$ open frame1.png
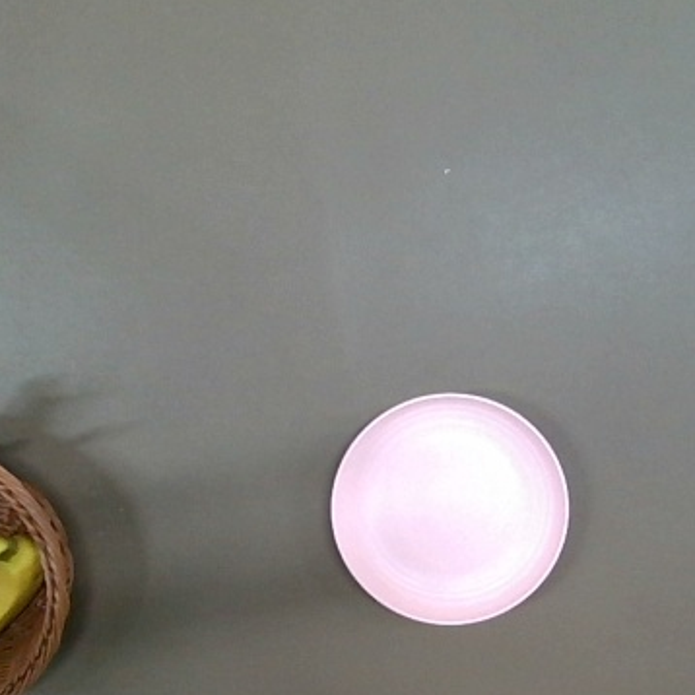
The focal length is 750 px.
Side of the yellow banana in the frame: left.
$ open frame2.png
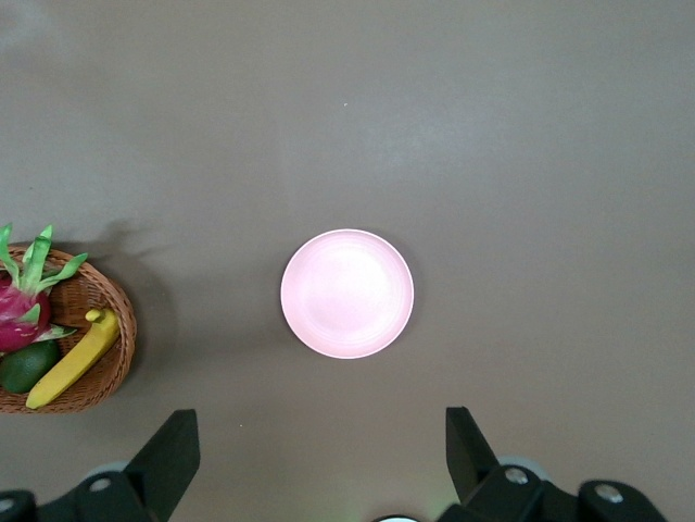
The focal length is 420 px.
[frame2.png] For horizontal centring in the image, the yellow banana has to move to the right.
